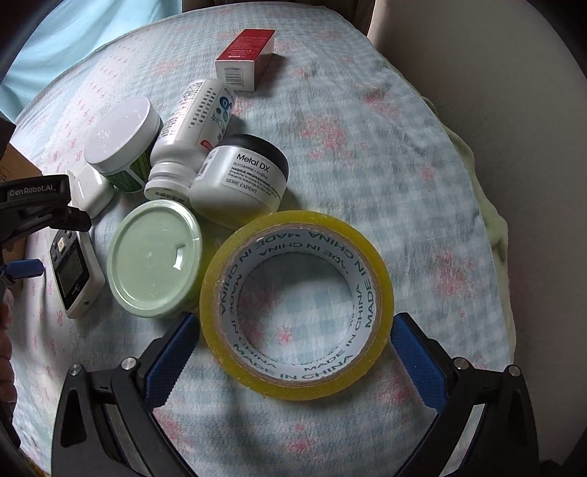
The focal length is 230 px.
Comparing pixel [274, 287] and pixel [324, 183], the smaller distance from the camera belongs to pixel [274, 287].
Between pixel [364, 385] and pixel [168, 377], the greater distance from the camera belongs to pixel [364, 385].
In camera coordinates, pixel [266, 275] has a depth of 145 millimeters.
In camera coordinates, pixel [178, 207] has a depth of 116 millimeters.
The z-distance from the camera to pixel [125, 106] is 115 millimeters.
